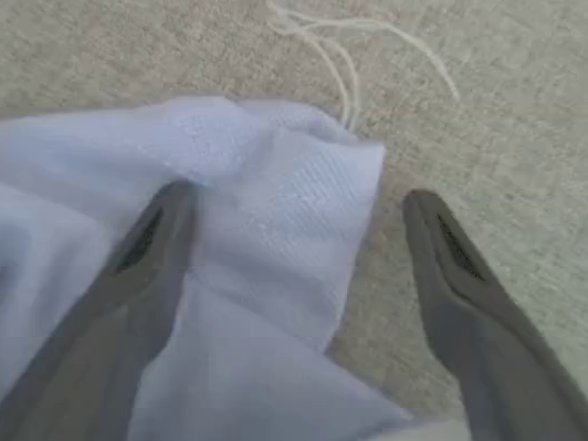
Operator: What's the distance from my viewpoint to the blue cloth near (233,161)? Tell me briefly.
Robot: The depth is 111 mm.
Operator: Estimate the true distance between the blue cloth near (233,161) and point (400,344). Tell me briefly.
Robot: Roughly 48 mm in a straight line.
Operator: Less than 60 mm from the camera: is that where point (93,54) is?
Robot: Nope.
